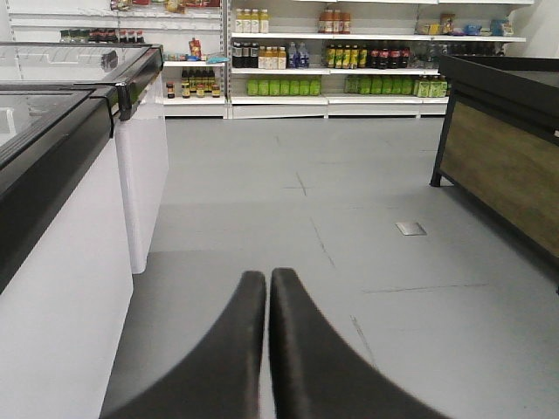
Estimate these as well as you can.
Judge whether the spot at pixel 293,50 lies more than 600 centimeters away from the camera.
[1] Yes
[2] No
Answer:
2
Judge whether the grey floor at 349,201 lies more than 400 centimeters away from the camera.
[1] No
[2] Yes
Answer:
1
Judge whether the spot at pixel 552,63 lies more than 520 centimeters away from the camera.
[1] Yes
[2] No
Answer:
2
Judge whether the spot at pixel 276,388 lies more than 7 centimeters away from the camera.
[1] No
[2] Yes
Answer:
2
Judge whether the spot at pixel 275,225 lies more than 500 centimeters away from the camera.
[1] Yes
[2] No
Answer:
2
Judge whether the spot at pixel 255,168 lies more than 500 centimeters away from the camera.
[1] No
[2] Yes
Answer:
1
